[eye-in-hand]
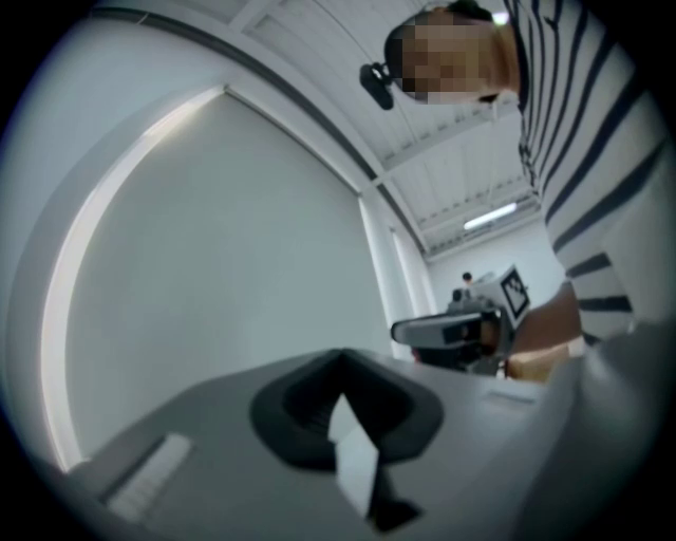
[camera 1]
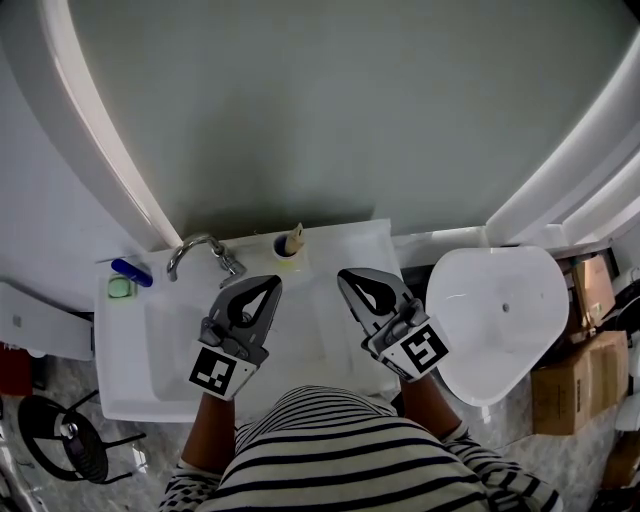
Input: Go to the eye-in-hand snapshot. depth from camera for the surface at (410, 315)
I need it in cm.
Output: 121.6 centimeters
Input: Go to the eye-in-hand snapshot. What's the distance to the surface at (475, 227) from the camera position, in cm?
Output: 341.8 centimeters
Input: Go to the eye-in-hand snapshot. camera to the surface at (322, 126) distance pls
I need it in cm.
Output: 116.6 centimeters
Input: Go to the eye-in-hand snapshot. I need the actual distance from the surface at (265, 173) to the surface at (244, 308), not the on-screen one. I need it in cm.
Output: 66.3 centimeters
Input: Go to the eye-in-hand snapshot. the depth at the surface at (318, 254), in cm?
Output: 82.8 centimeters
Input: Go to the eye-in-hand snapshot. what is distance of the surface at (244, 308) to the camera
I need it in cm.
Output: 43.2 centimeters
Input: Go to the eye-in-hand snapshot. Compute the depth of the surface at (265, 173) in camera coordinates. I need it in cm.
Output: 69.0 centimeters
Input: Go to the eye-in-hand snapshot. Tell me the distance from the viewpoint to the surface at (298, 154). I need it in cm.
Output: 102.2 centimeters
